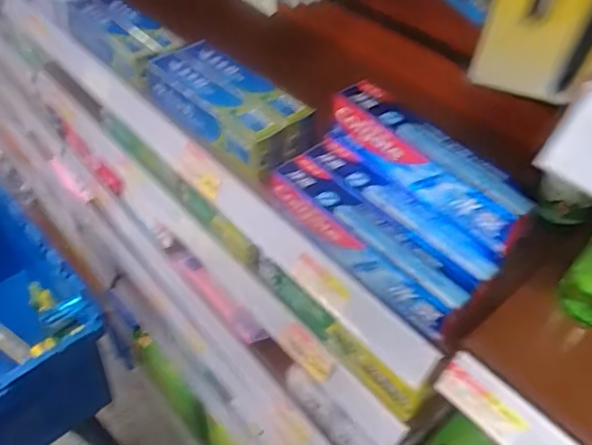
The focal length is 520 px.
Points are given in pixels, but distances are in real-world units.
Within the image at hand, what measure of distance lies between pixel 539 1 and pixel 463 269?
20.2 cm

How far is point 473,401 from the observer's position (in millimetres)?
385

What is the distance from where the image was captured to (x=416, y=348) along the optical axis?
430 mm

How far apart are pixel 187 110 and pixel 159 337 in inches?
42.51

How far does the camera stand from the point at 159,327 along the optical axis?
1.50m

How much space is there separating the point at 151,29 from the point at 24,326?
2.904 feet

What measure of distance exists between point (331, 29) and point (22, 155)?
1548 mm

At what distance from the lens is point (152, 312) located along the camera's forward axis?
1.48m

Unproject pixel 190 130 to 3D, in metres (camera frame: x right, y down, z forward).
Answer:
(-0.120, -0.105, 0.598)

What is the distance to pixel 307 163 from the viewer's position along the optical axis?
1.628ft

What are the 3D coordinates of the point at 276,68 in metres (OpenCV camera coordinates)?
(-0.038, -0.296, 1.006)

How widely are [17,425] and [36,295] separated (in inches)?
12.76

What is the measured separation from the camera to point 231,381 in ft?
3.81

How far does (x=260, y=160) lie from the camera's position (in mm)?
529

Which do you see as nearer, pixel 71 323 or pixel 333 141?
pixel 333 141

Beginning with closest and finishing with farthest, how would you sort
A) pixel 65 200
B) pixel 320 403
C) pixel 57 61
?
pixel 320 403 → pixel 57 61 → pixel 65 200

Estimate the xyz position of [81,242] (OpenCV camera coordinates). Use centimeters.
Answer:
(-72.9, 6.7, 178.0)

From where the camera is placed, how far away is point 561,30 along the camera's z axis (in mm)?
323

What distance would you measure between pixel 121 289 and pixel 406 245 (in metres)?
1.29

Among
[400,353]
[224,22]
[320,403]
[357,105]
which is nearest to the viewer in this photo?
[400,353]

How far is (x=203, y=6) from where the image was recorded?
93.2 cm

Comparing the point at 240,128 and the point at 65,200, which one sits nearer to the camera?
the point at 240,128

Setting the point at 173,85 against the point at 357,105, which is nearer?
the point at 357,105
